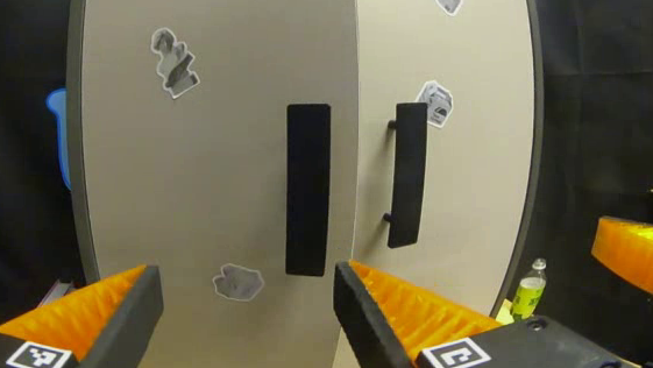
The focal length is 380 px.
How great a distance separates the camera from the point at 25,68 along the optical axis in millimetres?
614

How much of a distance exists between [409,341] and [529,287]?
0.74 metres

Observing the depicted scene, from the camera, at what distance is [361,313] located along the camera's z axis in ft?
0.41

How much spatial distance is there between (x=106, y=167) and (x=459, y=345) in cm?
32.1

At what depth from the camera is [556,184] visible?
3.173 ft

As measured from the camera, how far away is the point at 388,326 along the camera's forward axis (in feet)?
0.37

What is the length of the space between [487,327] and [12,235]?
102.0 centimetres

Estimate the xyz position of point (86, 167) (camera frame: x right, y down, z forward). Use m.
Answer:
(-0.223, -0.007, 0.300)

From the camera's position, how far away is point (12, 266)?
2.328 ft

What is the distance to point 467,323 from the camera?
0.11 meters

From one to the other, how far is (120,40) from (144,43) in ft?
0.09

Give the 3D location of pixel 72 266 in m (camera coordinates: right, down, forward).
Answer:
(-0.622, 0.287, 0.788)

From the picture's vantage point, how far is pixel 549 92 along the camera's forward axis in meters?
0.97

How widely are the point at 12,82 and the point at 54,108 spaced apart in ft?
0.45

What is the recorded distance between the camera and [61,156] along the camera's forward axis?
710mm

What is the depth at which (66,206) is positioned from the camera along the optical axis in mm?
746

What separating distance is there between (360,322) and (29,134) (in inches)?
35.24

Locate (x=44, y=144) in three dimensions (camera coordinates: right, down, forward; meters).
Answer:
(-0.649, -0.066, 0.686)
